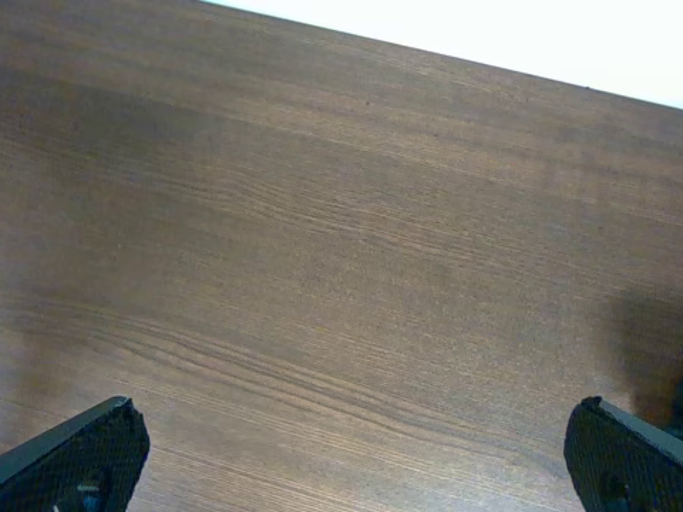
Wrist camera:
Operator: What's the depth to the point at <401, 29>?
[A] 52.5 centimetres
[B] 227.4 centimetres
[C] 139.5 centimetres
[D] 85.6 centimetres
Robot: A
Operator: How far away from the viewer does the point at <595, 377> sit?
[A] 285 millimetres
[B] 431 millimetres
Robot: B
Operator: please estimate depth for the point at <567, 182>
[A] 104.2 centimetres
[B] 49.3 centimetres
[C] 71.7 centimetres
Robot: B
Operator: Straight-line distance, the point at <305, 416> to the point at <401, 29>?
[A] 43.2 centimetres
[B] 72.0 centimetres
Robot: A
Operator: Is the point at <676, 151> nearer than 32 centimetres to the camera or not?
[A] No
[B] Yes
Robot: A
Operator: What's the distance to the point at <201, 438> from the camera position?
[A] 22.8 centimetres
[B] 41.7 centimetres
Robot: B
